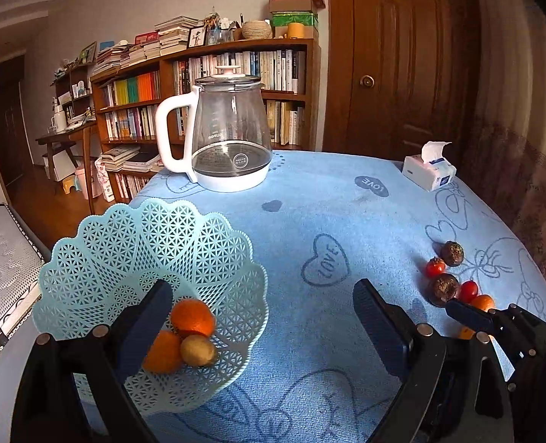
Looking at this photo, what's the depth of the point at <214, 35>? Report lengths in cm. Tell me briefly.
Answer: From the viewpoint of this photo, the point at <214, 35> is 85.6 cm away.
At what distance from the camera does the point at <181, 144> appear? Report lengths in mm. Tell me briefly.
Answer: Along the camera's viewing axis, the point at <181, 144> is 1326 mm out.
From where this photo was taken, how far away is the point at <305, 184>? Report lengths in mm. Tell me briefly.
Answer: The depth of the point at <305, 184> is 408 mm.
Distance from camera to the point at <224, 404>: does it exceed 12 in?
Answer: no
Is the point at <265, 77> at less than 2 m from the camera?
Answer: yes
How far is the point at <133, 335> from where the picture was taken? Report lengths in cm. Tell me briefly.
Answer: The depth of the point at <133, 335> is 6.8 cm.
